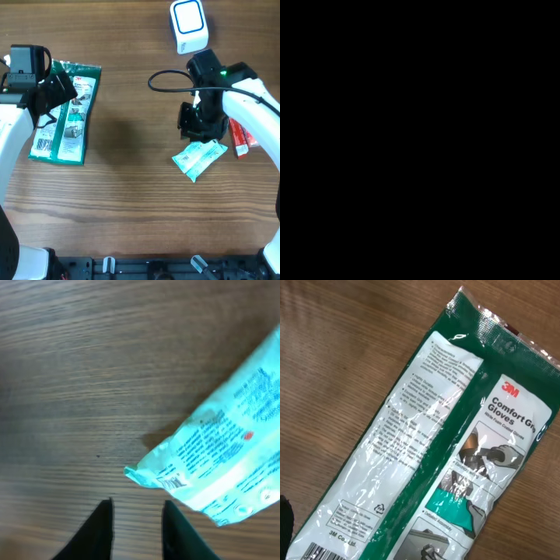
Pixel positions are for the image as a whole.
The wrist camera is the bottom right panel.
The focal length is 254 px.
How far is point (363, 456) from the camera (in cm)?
20.4
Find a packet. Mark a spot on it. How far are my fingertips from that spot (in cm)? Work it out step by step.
Where the fingertips would meet: pixel (433, 509), depth ≈ 9.5 cm
Packet: pixel (442, 459), depth ≈ 21.4 cm
Ahead = object depth - fingertip depth = 21.4 - 9.5 = 11.9 cm
Right of the fingertips ≈ 0.7 cm
Down from the fingertips ≈ -0.1 cm
Distance = √(ahead² + right² + down²) = √(11.9² + 0.7² + (-0.1)²) = 11.9 cm
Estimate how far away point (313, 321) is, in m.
0.22
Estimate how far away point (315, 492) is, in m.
0.21
